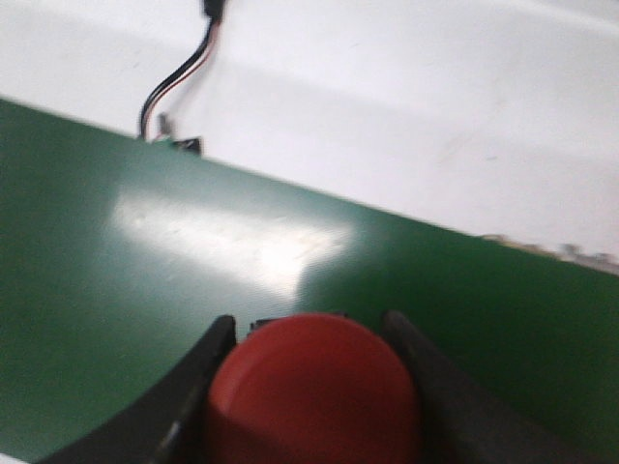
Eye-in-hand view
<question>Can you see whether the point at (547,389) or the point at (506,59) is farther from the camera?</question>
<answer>The point at (506,59).</answer>
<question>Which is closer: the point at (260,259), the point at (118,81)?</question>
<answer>The point at (260,259).</answer>
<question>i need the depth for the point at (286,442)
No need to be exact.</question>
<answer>About 8 cm.</answer>
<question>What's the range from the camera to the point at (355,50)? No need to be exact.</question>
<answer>About 29 cm.</answer>
